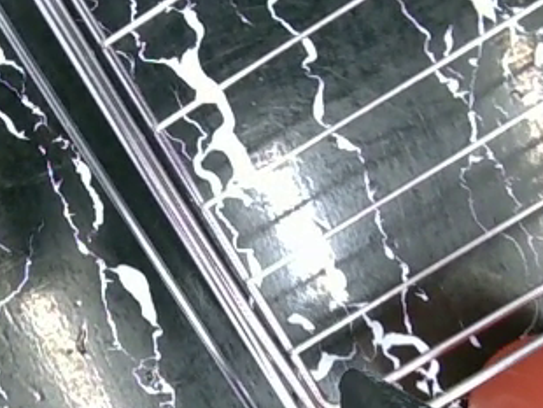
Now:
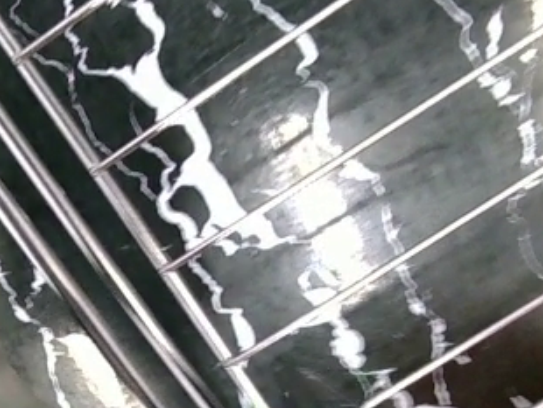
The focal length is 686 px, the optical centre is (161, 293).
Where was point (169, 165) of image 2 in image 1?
[202, 134]
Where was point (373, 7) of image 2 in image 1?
[359, 21]
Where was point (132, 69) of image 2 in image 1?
[178, 59]
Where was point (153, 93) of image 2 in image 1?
[193, 79]
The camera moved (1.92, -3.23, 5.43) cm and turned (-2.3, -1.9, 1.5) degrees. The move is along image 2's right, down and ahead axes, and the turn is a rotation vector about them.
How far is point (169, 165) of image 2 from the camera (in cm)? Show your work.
Same point in image 1: (202, 134)
Lens distortion: small
Without the rotation = (202, 134) rotated by (2.3, 1.9, -1.5) degrees = (221, 103)
Shift in y = 103 - 165 = -62 px
Pixels from centre = 103 - 293 = -190 px
Depth = (focal length × move down - pixels from centre × move ahead) / shift = (686 × (-3.23) - (-190) × 5.43) / (-62) = (-2215.78 - (-1031.7)) / (-62) = -1184.08 / (-62) = 19.1 cm
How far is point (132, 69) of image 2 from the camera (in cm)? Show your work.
Same point in image 1: (178, 59)
Lens distortion: small
Without the rotation = (178, 59) rotated by (2.3, 1.9, -1.5) degrees = (195, 27)
Shift in x = 195 - 132 = 63 px
Pixels from centre = 195 - 161 = 34 px
Depth = (focal length × move right - pixels from centre × move ahead) / shift = (686 × 1.92 - 34 × 5.43) / 63 = (1317.12 - 184.62) / 63 = 1132.5 / 63 = 18.0 cm
